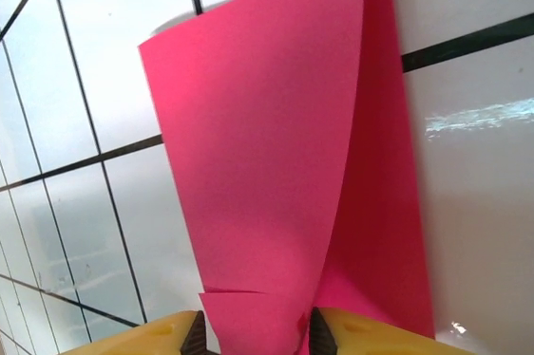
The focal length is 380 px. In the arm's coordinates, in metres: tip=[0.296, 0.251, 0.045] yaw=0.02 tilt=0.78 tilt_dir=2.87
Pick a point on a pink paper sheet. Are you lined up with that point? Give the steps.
Pink paper sheet: pixel (299, 200)
Where the gripper would land, going straight down: (326, 282)
Offset right in the image ≈ -0.011 m
Offset up in the image ≈ 0.024 m
Image right, in the arm's axes = (cos(yaw), sin(yaw)) = (cos(0.02), sin(0.02)) = (1.000, 0.020)
Image up, in the arm's axes = (-sin(yaw), cos(yaw)) = (-0.020, 1.000)
Move = offset right * image right + offset up * image up = -0.011 * (1.000, 0.020) + 0.024 * (-0.020, 1.000) = (-0.011, 0.024) m
New position = tip + move = (0.296, 0.251) + (-0.011, 0.024) = (0.285, 0.275) m
Length of the move = sqrt((-0.011)^2 + 0.024^2) = 0.026 m
Lined up (within 0.02 m)? 0.026 >= 0.02, so no
